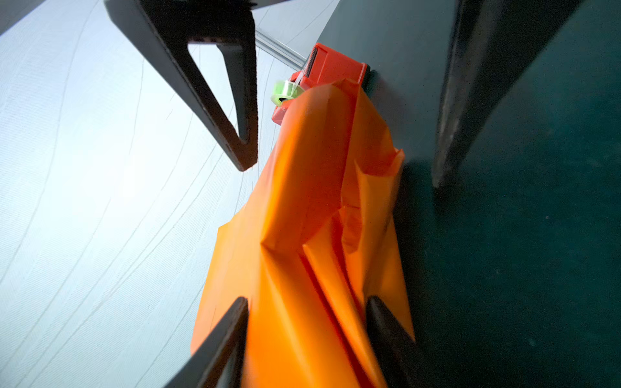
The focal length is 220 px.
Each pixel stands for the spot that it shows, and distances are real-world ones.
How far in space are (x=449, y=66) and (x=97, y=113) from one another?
2.070ft

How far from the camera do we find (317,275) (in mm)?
83

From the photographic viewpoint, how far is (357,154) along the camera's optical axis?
107 millimetres

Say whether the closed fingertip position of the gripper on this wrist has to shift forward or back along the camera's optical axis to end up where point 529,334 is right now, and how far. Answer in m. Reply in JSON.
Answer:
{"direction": "back", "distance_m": 0.026}

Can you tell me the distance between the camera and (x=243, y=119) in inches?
4.74

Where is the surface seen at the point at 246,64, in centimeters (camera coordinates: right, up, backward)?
(-3.0, 5.8, -10.7)

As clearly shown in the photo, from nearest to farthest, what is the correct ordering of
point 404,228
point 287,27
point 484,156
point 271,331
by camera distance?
point 271,331 < point 484,156 < point 404,228 < point 287,27

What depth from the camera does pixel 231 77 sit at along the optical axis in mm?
114

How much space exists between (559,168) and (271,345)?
114mm

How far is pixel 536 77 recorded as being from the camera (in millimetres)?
92

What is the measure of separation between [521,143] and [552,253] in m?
0.04

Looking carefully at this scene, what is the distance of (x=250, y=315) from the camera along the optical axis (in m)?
0.08

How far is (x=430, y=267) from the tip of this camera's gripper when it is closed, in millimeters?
63

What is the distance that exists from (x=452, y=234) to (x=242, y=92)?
123mm

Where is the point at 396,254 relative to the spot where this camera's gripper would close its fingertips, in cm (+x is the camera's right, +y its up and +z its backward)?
(4.4, 2.0, -1.4)

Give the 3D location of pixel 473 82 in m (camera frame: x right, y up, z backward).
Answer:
(0.047, 0.028, -0.061)

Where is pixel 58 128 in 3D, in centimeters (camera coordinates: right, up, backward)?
(-49.0, 11.2, -42.6)

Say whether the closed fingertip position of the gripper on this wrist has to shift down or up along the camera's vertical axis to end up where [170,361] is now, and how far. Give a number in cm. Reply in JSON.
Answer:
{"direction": "down", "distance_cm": 26.4}

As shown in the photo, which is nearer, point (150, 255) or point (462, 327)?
point (462, 327)

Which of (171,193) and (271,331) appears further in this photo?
(171,193)

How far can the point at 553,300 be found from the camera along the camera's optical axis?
0.221 ft

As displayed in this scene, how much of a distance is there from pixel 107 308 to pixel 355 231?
539 mm

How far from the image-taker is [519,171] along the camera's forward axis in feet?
0.28

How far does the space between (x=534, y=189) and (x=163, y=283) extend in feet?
1.82

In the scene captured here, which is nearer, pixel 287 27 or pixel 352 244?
pixel 352 244

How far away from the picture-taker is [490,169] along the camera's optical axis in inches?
3.80

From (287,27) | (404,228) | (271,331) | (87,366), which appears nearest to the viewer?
(271,331)
